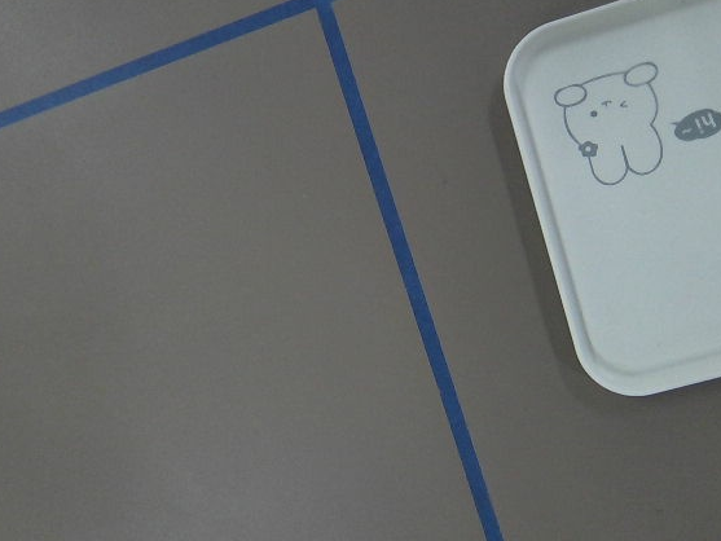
Find the real distance, not the image one, between the spot at pixel (x=709, y=165) and the spot at pixel (x=209, y=237). No need to be exact.

30 cm

In this picture, how far from the camera is the spot at pixel (x=368, y=302)? No need to be exact.

38 cm.

From the viewpoint of this shot, is the spot at pixel (x=332, y=145) under 51 cm away? Answer yes or no.

Yes

